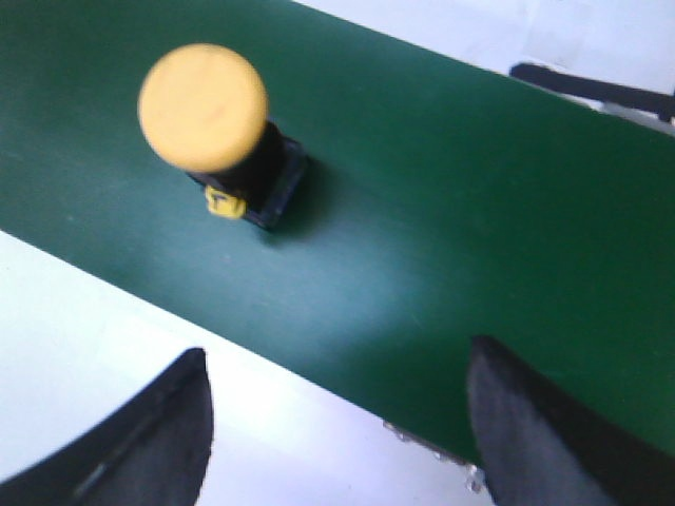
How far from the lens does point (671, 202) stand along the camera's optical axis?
0.683 feet

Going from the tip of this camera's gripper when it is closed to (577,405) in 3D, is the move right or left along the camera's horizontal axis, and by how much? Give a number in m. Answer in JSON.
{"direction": "right", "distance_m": 0.036}

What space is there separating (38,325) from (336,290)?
18.8 cm

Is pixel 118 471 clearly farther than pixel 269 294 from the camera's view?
No

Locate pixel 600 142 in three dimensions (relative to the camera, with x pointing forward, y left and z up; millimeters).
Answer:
(215, -109, 40)

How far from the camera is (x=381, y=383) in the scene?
0.205m

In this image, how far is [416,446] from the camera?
267 millimetres

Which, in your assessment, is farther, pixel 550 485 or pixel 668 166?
pixel 668 166

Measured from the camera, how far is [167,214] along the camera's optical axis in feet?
0.739

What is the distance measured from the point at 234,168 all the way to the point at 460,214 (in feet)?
0.350

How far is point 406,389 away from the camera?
204mm

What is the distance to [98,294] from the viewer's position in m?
0.295

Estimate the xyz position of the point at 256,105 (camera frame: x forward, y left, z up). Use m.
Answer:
(0.136, 0.020, 0.035)

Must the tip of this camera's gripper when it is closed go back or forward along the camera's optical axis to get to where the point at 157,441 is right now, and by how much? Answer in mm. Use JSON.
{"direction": "back", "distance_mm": 33}

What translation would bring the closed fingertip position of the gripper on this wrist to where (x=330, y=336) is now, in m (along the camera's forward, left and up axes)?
(0.094, 0.004, -0.007)

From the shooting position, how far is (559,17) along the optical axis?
0.988 feet

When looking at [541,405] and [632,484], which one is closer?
[632,484]

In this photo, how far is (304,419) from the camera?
0.274 m

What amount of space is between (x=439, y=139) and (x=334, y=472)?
174mm

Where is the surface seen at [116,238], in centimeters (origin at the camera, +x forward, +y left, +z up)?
(22.5, 9.4, 0.1)

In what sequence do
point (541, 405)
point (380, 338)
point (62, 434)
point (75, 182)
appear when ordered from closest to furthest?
point (541, 405)
point (380, 338)
point (75, 182)
point (62, 434)

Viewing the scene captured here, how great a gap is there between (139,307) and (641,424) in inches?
9.67

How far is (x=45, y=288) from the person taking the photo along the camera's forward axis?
29.8cm

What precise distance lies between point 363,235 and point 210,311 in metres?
0.071

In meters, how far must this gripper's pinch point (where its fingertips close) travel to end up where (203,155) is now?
0.068

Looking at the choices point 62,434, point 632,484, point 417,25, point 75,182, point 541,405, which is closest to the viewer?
point 632,484

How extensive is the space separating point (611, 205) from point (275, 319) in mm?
143
